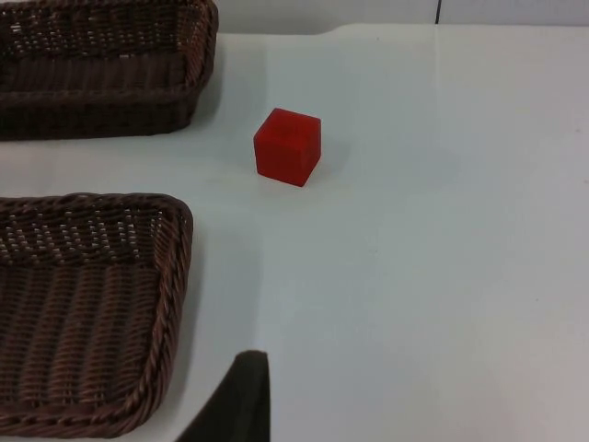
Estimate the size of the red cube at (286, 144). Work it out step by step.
True span ≈ 6.5 cm
Edges: (278, 180), (295, 113)
Apparent span = √((295 - 278)² + (180 - 113)²) = 69 px
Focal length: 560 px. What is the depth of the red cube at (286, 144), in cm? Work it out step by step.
Depth = focal length · true span / apparent span = 560 · 6.5 / 69 = 52.8 cm
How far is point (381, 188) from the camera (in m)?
0.534
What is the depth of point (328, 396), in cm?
40.2
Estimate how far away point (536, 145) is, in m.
0.561
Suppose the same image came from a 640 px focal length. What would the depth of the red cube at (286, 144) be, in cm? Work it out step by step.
Depth = focal length · true span / apparent span = 640 · 6.5 / 69 = 60.3 cm
